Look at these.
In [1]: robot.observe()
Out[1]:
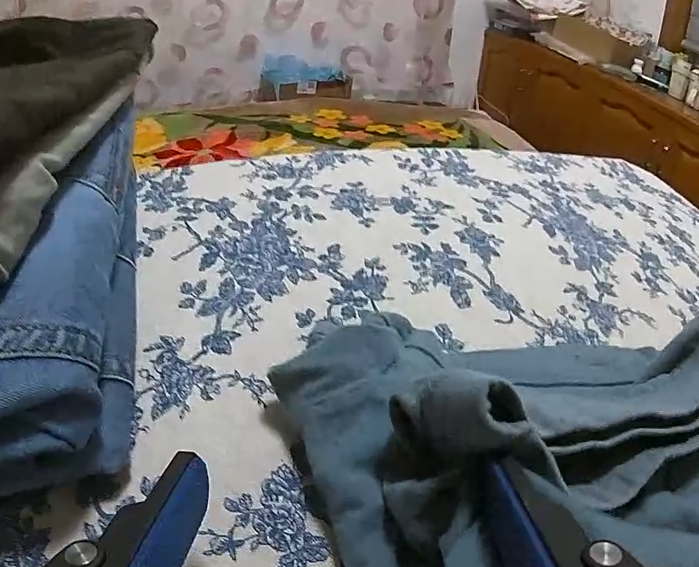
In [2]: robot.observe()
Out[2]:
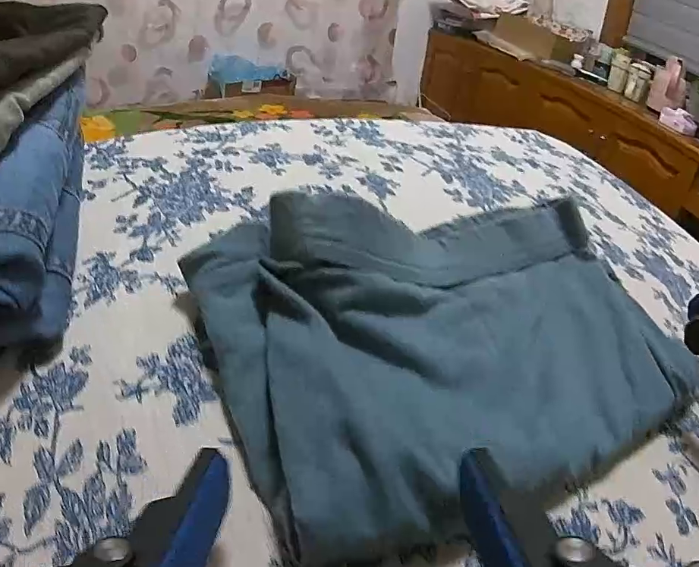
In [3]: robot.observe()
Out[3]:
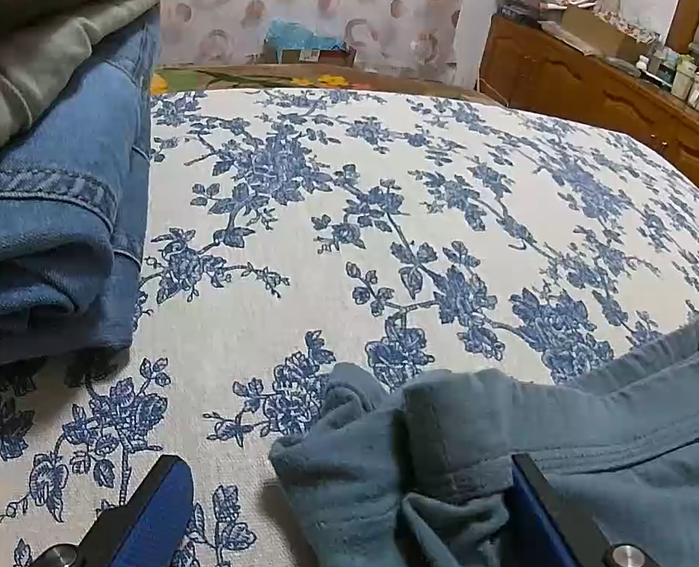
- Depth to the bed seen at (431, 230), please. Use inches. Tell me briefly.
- That's 9 inches.
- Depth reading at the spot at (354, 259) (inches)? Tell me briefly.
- Around 8 inches.
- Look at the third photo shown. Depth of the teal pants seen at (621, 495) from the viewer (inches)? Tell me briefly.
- About 5 inches.
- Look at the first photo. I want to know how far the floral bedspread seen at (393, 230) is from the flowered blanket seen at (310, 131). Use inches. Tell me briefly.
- Estimated: 37 inches.
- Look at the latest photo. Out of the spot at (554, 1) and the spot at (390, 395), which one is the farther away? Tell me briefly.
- The spot at (554, 1).
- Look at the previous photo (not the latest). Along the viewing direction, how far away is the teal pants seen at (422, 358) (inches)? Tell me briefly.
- Its depth is about 6 inches.
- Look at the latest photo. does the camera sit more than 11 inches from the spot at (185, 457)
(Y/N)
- N
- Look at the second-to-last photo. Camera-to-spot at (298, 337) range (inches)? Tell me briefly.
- I'd say 6 inches.
